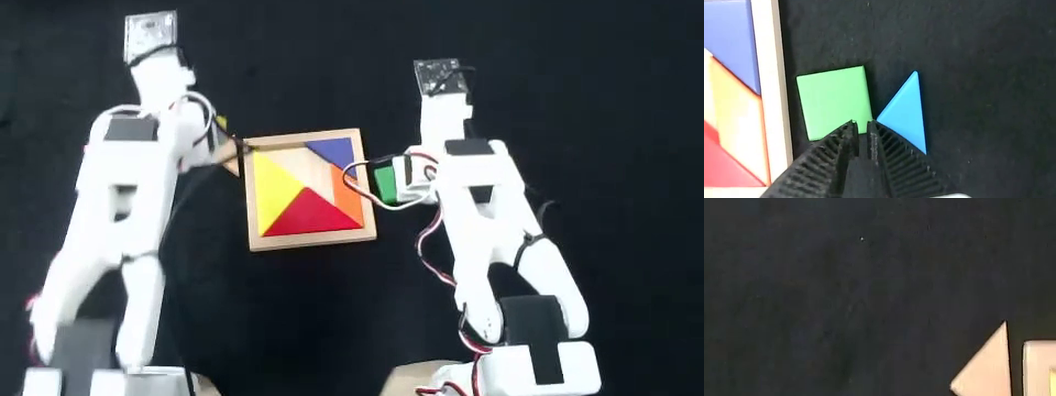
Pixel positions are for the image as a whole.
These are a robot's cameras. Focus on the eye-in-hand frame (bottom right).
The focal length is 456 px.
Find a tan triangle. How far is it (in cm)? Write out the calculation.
Position in the image: (986, 381)
Endpoints: (950, 385), (1010, 382)
Size in the image = √((1010 − 950)² + (385 − 382)²) = 60 px
True size ≈ 2.4 cm
Distance from the camera = focal length × true size ÷ size in the image = 456 × 2.4 ÷ 60 = 18.2 cm
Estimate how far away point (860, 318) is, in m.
0.186
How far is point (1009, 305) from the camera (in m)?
0.189
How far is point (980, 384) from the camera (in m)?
0.183
